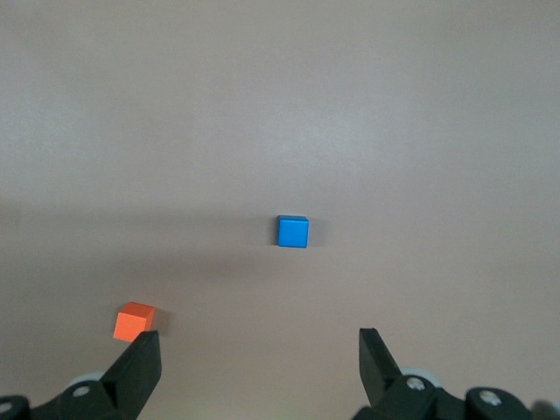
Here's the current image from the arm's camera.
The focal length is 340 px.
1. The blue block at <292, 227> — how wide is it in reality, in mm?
51
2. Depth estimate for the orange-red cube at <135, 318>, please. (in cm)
58.8
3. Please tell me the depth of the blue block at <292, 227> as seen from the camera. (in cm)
57.9
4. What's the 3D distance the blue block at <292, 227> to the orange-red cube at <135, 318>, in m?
0.319
